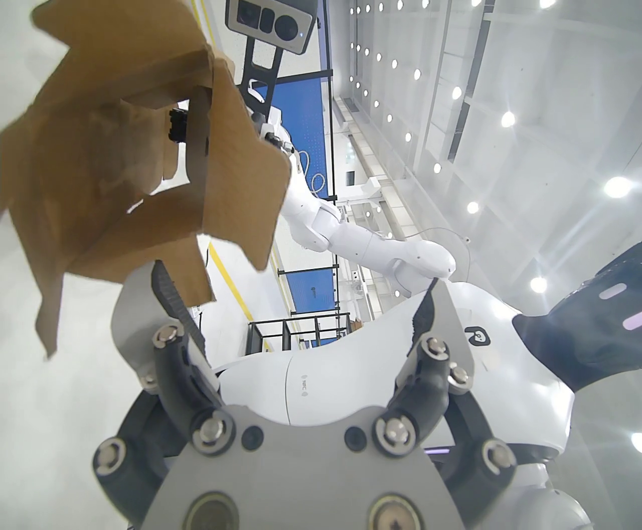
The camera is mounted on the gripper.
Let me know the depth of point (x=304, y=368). ~48.2 centimeters
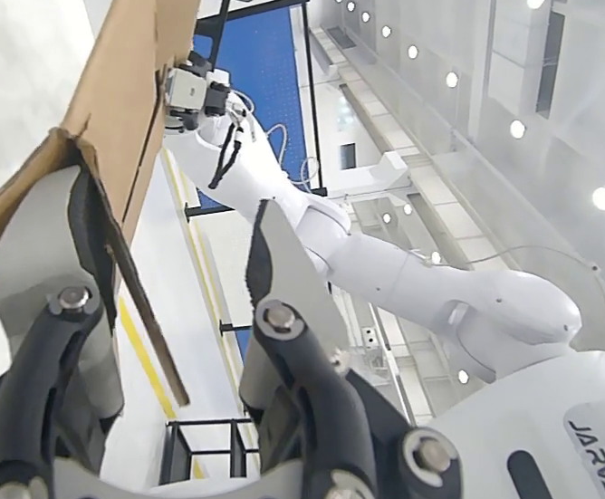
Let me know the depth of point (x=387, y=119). ~684.6 centimeters
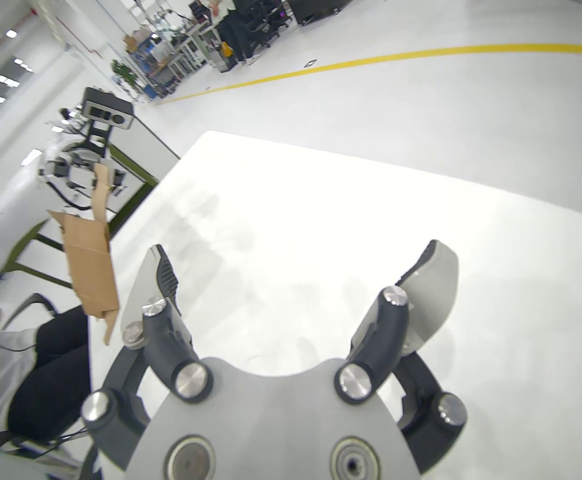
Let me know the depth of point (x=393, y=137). ~113.4 centimeters
